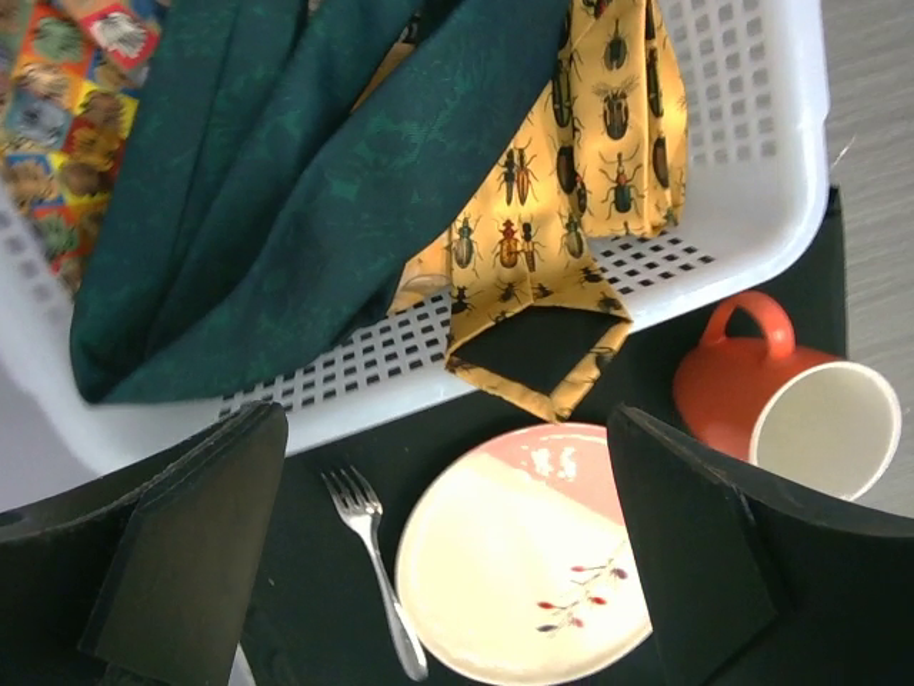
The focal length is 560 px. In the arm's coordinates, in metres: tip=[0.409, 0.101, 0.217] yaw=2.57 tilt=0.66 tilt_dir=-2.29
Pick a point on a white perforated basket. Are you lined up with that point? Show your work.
White perforated basket: at (750, 53)
Where the gripper would land, going straight down: (416, 318)
Gap right in the image ≈ 0.148 m
Gap up in the image ≈ 0.124 m
Image right, in the arm's axes = (cos(yaw), sin(yaw)) = (cos(2.57), sin(2.57)) = (-0.841, 0.541)
Image up, in the arm's axes = (-sin(yaw), cos(yaw)) = (-0.541, -0.841)
Move = gap right · image right + gap up · image up = 0.148 · (-0.841, 0.541) + 0.124 · (-0.541, -0.841) = (-0.192, -0.024) m
Goal = tip + move = (0.409, 0.101) + (-0.192, -0.024) = (0.217, 0.077) m
Length of the move = √((-0.192)² + (-0.024)²) = 0.193 m
Lined up (within 0.02 m)? 0.193 ≥ 0.02, so no
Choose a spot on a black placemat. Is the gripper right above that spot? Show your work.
Black placemat: at (316, 629)
Where the gripper would land, going straight down: (416, 318)
Gap right in the image ≈ -0.069 m
Gap up in the image ≈ -0.229 m
Image right, in the arm's axes = (cos(yaw), sin(yaw)) = (cos(2.57), sin(2.57)) = (-0.841, 0.541)
Image up, in the arm's axes = (-sin(yaw), cos(yaw)) = (-0.541, -0.841)
Move = gap right · image right + gap up · image up = -0.069 · (-0.841, 0.541) + (-0.229) · (-0.541, -0.841) = (0.182, 0.155) m
Goal = tip + move = (0.409, 0.101) + (0.182, 0.155) = (0.591, 0.256) m
Length of the move = √(0.182² + 0.155²) = 0.239 m
Lined up (within 0.02 m)? 0.239 ≥ 0.02, so no
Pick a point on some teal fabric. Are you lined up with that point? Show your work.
Teal fabric: at (272, 210)
Where the gripper would land, going straight down: (416, 318)
Gap right in the image ≈ -0.063 m
Gap up in the image ≈ 0.053 m
Image right, in the arm's axes = (cos(yaw), sin(yaw)) = (cos(2.57), sin(2.57)) = (-0.841, 0.541)
Image up, in the arm's axes = (-sin(yaw), cos(yaw)) = (-0.541, -0.841)
Move = gap right · image right + gap up · image up = -0.063 · (-0.841, 0.541) + 0.053 · (-0.541, -0.841) = (0.024, -0.079) m
Goal = tip + move = (0.409, 0.101) + (0.024, -0.079) = (0.433, 0.022) m
Length of the move = √(0.024² + (-0.079)²) = 0.083 m
Lined up (within 0.02 m)? 0.083 ≥ 0.02, so no
